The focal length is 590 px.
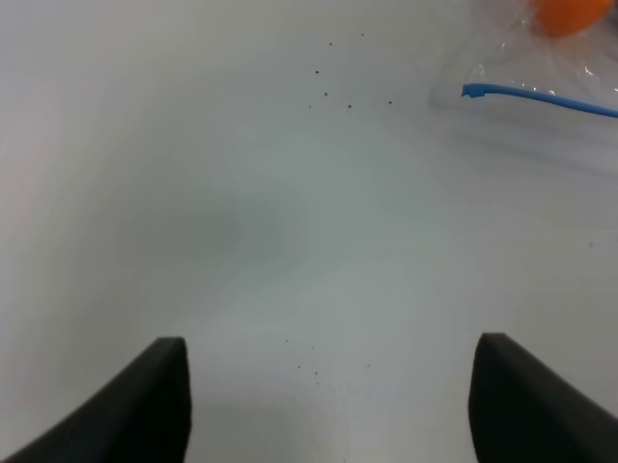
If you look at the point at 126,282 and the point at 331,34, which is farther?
the point at 331,34

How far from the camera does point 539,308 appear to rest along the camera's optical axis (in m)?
0.346

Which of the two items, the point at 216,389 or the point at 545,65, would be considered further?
the point at 545,65

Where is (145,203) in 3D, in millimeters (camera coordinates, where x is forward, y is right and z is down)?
(387, -107, -16)

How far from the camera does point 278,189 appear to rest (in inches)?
15.40

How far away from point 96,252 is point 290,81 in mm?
186

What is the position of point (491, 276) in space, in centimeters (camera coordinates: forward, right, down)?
(35.7, 11.1, 2.9)

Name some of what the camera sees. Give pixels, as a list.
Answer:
- orange fruit (570, 14)

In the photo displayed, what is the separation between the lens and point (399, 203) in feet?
1.261

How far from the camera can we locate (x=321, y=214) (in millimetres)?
381

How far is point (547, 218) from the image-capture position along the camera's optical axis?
377mm

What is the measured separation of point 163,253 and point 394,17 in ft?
0.866

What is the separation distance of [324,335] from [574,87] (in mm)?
264

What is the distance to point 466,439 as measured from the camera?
31.0 centimetres

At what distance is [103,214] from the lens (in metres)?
0.383

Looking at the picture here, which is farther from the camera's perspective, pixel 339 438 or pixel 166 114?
pixel 166 114

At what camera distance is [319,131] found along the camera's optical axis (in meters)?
0.416

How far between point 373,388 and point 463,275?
9.0 centimetres
